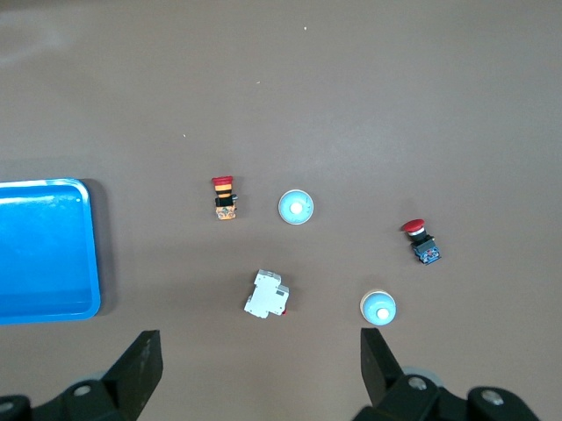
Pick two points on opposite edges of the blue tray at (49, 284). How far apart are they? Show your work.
Physical size ≈ 25.9 cm
Edges: (42, 180), (50, 320)
Apparent size = √((50 - 42)² + (320 - 180)²) = 140 px
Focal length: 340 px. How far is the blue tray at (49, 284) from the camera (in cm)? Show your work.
Depth = focal length × physical size / apparent size = 340 × 25.9 / 140 = 62.9 cm
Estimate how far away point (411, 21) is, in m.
0.603
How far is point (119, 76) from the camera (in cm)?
62.2
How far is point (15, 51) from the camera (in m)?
0.622
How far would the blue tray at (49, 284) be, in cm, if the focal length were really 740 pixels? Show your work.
Depth = focal length × physical size / apparent size = 740 × 25.9 / 140 = 136.9 cm
